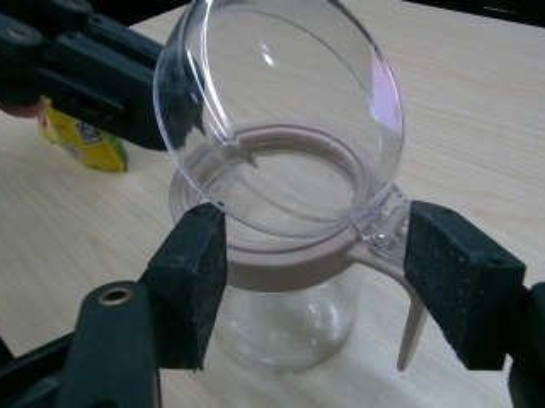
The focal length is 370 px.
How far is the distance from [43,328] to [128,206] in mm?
94

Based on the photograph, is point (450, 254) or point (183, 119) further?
point (183, 119)

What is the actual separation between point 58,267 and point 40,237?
0.112 ft

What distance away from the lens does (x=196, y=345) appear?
69mm

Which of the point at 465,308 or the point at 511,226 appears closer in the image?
the point at 465,308

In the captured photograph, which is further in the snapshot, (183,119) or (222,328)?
(222,328)

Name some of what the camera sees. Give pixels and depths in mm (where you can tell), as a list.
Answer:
- beige latch lever (411, 332)
- beige collar (283, 264): 119 mm

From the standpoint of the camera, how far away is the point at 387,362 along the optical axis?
18.2 cm

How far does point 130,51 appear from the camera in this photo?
0.13m

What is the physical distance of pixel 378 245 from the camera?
10.6 centimetres

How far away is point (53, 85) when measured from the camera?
0.329 feet

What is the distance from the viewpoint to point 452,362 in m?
0.18

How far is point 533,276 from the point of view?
0.21m

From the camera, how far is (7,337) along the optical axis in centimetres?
20.6

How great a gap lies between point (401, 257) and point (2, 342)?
22.3cm

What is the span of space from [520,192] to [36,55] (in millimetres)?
286

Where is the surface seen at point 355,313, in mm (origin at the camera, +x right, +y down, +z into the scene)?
(45, 60, 201)

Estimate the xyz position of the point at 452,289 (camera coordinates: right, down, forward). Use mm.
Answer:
(37, 18, 75)
